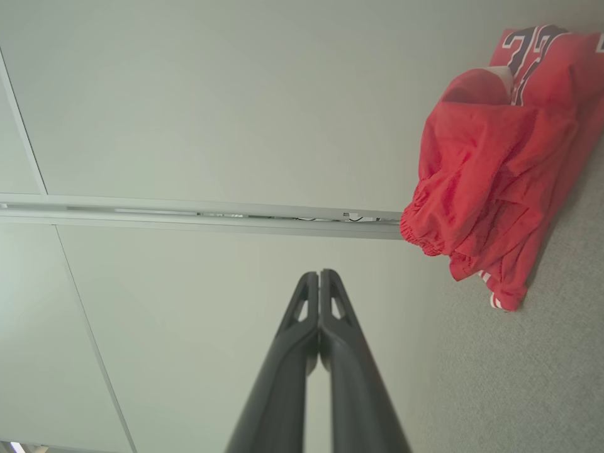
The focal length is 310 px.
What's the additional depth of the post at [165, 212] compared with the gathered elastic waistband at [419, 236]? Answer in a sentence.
The post at [165, 212] is farther by 456 mm.

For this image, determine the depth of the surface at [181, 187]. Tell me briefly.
711 mm or so.

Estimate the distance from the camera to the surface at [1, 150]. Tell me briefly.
About 686 mm.

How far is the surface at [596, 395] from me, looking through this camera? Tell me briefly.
Maybe 163 mm.

